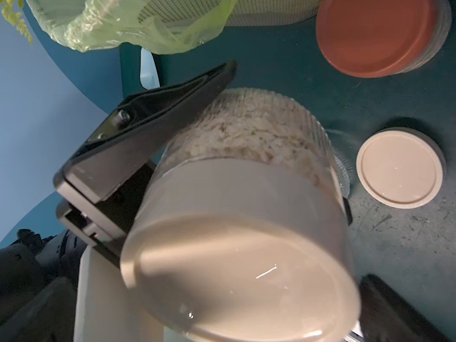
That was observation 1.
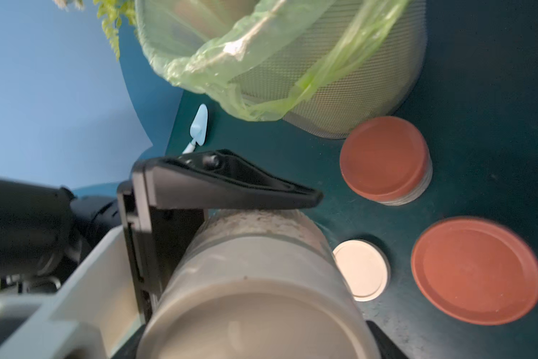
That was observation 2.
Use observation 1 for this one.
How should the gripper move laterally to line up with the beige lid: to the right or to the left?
right
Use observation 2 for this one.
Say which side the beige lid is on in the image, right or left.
right
